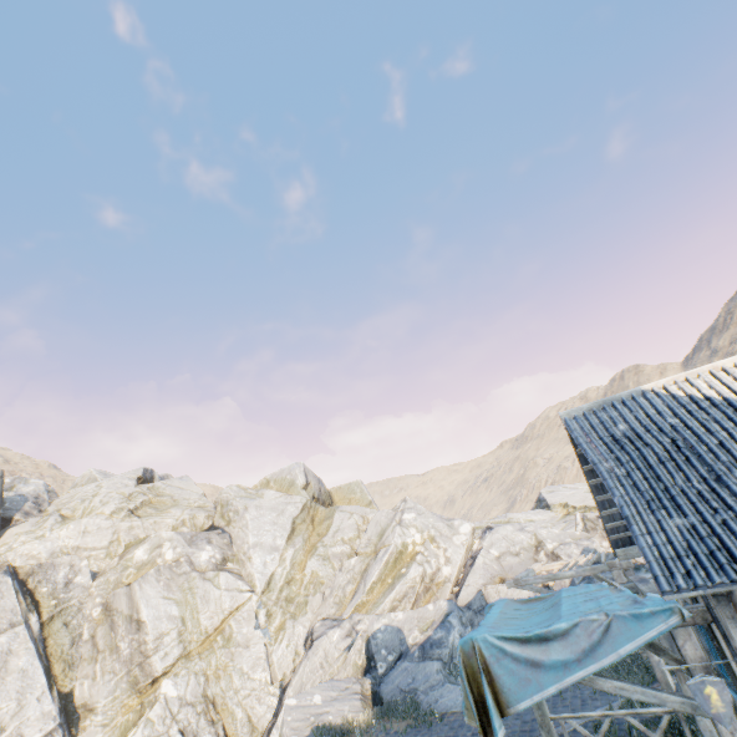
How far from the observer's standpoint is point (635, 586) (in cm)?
809

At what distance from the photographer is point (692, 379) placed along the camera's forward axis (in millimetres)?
7717

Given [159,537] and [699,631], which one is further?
[159,537]

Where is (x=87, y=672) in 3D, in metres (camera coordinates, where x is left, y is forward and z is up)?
(14.39, 19.76, -15.62)

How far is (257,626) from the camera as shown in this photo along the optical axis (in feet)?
67.9

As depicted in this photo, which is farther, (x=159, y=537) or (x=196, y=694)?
(x=159, y=537)

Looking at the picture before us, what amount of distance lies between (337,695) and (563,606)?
11.3 metres

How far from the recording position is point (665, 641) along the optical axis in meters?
7.76

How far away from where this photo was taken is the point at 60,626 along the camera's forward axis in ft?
69.0

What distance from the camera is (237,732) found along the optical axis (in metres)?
17.8

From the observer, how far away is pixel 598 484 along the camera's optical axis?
8.85m

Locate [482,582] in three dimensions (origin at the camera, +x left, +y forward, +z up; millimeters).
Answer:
(-5450, 19254, -10341)

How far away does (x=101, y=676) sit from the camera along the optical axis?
19586 mm

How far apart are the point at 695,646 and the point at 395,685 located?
1195cm

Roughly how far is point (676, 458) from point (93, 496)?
3342 cm

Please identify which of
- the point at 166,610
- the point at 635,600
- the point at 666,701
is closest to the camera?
the point at 666,701

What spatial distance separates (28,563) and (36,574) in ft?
3.13

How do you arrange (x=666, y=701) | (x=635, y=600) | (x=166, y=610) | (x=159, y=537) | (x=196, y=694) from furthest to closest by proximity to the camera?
(x=159, y=537), (x=166, y=610), (x=196, y=694), (x=635, y=600), (x=666, y=701)

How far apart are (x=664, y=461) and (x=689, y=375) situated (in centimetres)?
225

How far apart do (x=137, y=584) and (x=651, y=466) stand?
2568cm

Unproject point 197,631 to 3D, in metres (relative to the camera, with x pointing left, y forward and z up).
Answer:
(9.10, 20.66, -13.99)

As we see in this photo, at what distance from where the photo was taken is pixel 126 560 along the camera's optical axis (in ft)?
78.1

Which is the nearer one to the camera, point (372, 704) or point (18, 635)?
point (372, 704)
